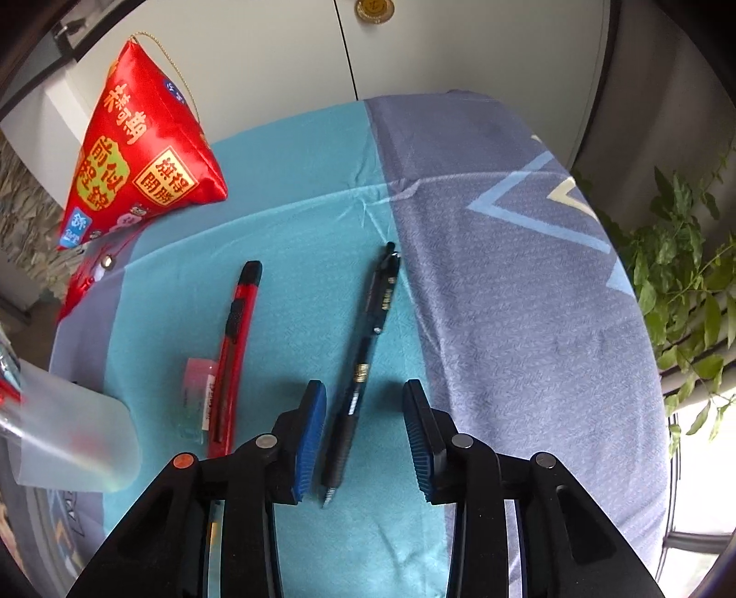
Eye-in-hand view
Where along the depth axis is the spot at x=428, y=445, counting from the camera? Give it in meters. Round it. It's roughly 0.08 meters from the lens.
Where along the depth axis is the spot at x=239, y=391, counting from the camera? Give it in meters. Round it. It's roughly 0.14 meters from the lens.
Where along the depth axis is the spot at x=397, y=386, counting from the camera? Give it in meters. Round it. It's roughly 0.13 meters from the lens.
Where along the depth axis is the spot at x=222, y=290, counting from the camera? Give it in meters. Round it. It's roughly 0.17 meters from the lens.
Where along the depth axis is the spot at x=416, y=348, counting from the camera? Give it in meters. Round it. It's roughly 0.13 meters from the lens.
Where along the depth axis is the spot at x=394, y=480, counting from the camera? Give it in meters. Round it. It's roughly 0.11 meters from the lens.
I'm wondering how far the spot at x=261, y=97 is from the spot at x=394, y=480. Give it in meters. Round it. About 0.57 meters, straight-line.
